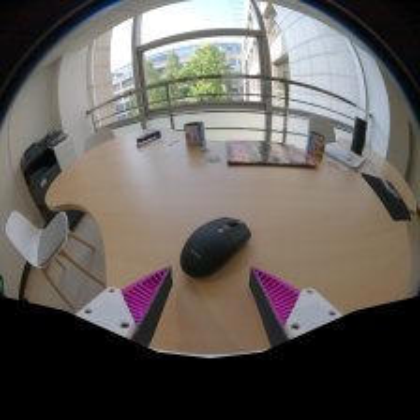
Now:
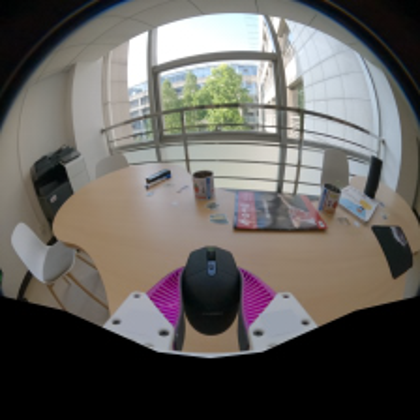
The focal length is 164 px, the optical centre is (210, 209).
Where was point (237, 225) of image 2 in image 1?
[230, 161]
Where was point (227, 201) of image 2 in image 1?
[219, 147]
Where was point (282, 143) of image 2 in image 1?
[267, 111]
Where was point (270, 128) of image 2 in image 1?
[255, 97]
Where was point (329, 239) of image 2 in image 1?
[319, 175]
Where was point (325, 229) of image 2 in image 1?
[315, 167]
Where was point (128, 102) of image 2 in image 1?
[111, 84]
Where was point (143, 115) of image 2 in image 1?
[128, 92]
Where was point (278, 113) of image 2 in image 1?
[263, 83]
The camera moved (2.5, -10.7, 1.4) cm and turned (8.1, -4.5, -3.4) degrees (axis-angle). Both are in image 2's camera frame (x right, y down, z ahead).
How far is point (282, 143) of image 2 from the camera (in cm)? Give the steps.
Match in image 1: (267, 111)
Lens distortion: too large to triangulate
Estimated depth ≈ 155.8 cm
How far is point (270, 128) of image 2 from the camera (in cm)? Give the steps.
Match in image 1: (255, 97)
Lens distortion: too large to triangulate
Estimated depth ≈ 153.6 cm
